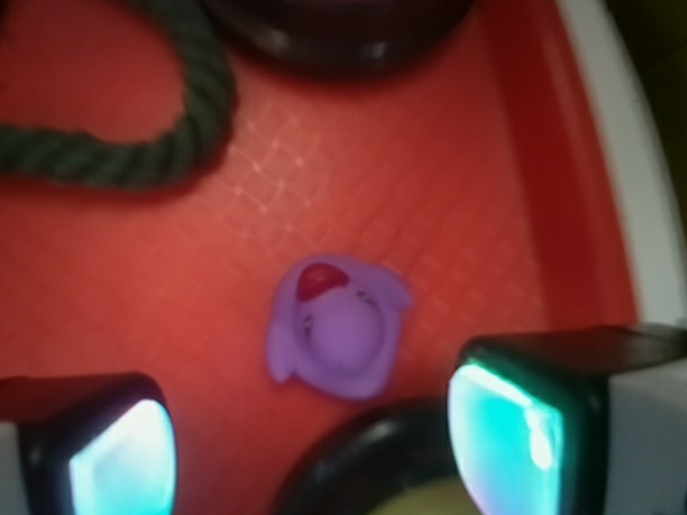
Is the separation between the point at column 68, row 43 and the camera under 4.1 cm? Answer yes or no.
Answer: No.
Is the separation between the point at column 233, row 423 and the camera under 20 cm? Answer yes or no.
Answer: Yes.
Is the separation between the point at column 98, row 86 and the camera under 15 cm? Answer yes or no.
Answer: Yes.
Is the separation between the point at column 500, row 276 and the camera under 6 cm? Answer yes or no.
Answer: No.
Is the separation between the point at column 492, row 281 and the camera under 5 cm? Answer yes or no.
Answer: No.
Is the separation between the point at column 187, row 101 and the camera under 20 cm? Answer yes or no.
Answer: Yes.
